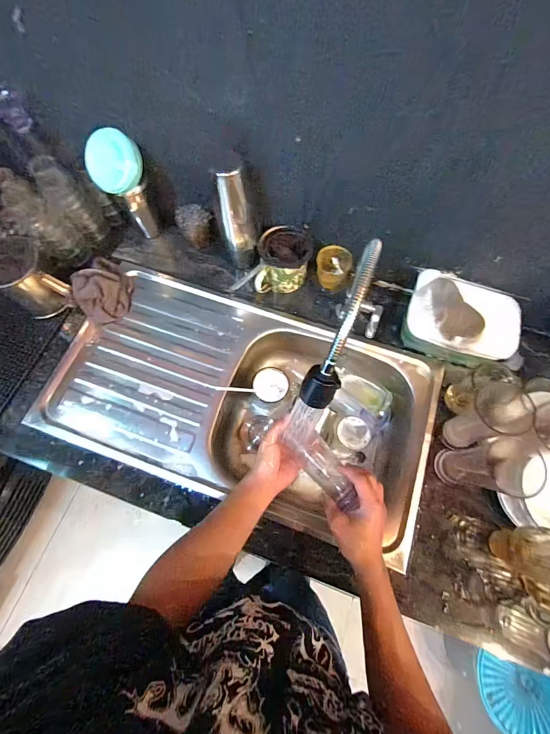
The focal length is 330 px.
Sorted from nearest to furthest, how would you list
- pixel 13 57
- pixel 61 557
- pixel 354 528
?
pixel 354 528 < pixel 13 57 < pixel 61 557

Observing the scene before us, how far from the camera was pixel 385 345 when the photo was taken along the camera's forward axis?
694 millimetres

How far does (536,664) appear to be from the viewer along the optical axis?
53.5 centimetres

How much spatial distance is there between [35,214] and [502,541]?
3.360 ft

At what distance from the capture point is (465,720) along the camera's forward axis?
1177 millimetres

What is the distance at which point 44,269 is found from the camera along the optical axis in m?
0.67

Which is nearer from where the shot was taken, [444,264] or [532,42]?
[532,42]

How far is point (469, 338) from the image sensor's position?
0.60m

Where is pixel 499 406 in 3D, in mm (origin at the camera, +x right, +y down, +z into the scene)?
(382, 66, 563)

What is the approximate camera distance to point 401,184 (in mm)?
617

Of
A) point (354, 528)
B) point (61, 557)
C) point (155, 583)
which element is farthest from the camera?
point (61, 557)

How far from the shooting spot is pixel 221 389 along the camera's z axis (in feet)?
2.19

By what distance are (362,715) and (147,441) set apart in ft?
1.62

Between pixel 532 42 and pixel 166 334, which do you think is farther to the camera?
pixel 166 334

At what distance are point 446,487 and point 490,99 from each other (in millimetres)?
629

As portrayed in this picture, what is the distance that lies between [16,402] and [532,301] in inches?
40.50

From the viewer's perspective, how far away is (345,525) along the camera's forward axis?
0.47 metres

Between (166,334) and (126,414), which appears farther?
(166,334)

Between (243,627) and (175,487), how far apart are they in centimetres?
31.9

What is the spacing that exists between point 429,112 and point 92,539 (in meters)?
1.82

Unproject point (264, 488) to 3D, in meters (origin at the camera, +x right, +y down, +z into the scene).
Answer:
(-0.016, 0.190, 0.519)

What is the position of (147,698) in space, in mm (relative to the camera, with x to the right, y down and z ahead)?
(-92, 238, 238)

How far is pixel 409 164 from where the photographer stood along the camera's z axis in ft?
1.96
